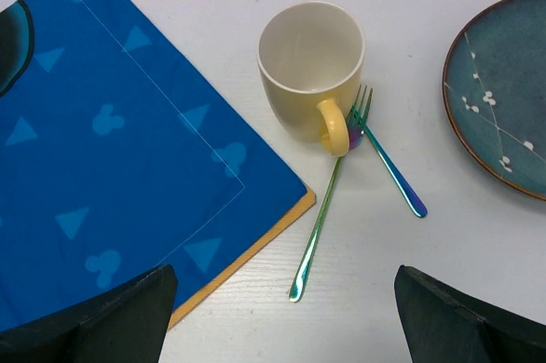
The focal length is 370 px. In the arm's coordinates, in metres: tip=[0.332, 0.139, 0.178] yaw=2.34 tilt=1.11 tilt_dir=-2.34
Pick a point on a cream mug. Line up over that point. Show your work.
Cream mug: pixel (311, 46)
Where the gripper would land: (302, 296)
Offset right in the image ≈ 0.014 m
Offset up in the image ≈ 0.198 m
Image right, in the arm's axes = (cos(yaw), sin(yaw)) = (cos(2.34), sin(2.34)) = (-0.696, 0.718)
Image up, in the arm's axes = (-sin(yaw), cos(yaw)) = (-0.718, -0.696)
Move = offset right × image right + offset up × image up = 0.014 × (-0.696, 0.718) + 0.198 × (-0.718, -0.696) = (-0.152, -0.128) m
New position = tip + move = (0.332, 0.139) + (-0.152, -0.128) = (0.180, 0.011) m
Distance to move = √((-0.152)² + (-0.128)²) = 0.199 m
Already lined up (within 0.02 m)? 0.199 ≥ 0.02, so no
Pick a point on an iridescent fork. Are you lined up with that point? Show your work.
Iridescent fork: pixel (357, 116)
Where the gripper would land: (302, 296)
Offset right in the image ≈ 0.057 m
Offset up in the image ≈ 0.168 m
Image right, in the arm's axes = (cos(yaw), sin(yaw)) = (cos(2.34), sin(2.34)) = (-0.696, 0.718)
Image up, in the arm's axes = (-sin(yaw), cos(yaw)) = (-0.718, -0.696)
Move = offset right × image right + offset up × image up = 0.057 × (-0.696, 0.718) + 0.168 × (-0.718, -0.696) = (-0.160, -0.076) m
New position = tip + move = (0.332, 0.139) + (-0.160, -0.076) = (0.172, 0.063) m
Distance to move = √((-0.160)² + (-0.076)²) = 0.177 m
Lined up (within 0.02 m)? 0.177 ≥ 0.02, so no
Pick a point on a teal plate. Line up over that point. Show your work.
Teal plate: pixel (514, 62)
Where the gripper would land: (302, 296)
Offset right in the image ≈ 0.206 m
Offset up in the image ≈ 0.214 m
Image right, in the arm's axes = (cos(yaw), sin(yaw)) = (cos(2.34), sin(2.34)) = (-0.696, 0.718)
Image up, in the arm's axes = (-sin(yaw), cos(yaw)) = (-0.718, -0.696)
Move = offset right × image right + offset up × image up = 0.206 × (-0.696, 0.718) + 0.214 × (-0.718, -0.696) = (-0.297, -0.001) m
New position = tip + move = (0.332, 0.139) + (-0.297, -0.001) = (0.035, 0.138) m
Distance to move = √((-0.297)² + (-0.001)²) = 0.297 m
Already lined up (within 0.02 m)? 0.297 ≥ 0.02, so no
